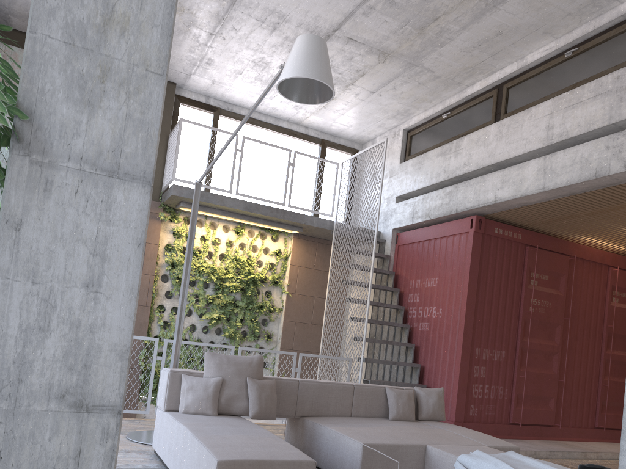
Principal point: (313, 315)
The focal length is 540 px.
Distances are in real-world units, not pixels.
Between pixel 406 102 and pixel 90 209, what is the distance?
7.84m

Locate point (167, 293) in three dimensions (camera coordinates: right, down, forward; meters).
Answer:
(-2.44, -0.37, 9.01)

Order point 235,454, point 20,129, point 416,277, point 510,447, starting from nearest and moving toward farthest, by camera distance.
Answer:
point 20,129
point 235,454
point 510,447
point 416,277

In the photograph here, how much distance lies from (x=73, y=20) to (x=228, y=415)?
354 cm

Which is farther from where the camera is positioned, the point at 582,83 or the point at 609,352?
the point at 609,352

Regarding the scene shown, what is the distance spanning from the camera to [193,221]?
18.5 ft

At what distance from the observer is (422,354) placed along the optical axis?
818 cm

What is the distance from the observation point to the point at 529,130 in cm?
664

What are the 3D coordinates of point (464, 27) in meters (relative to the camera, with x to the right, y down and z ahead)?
(1.81, -3.45, 6.43)

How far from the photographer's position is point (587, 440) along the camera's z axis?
8.53 metres

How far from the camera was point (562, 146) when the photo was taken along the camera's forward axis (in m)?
6.34

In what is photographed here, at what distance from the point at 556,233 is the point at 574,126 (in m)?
2.46

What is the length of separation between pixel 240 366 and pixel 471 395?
13.2 feet

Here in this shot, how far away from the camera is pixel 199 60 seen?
792 centimetres

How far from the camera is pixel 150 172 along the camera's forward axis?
1.71 meters

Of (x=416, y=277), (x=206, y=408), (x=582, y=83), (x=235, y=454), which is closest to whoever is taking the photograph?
(x=235, y=454)

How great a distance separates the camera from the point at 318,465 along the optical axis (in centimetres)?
472

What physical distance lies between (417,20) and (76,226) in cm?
610

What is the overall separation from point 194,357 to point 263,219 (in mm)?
2582

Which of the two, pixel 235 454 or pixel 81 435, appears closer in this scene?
pixel 81 435

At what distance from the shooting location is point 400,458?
169 inches

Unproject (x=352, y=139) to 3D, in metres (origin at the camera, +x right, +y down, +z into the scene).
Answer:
(0.76, -3.37, 10.27)

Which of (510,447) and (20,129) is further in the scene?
(510,447)
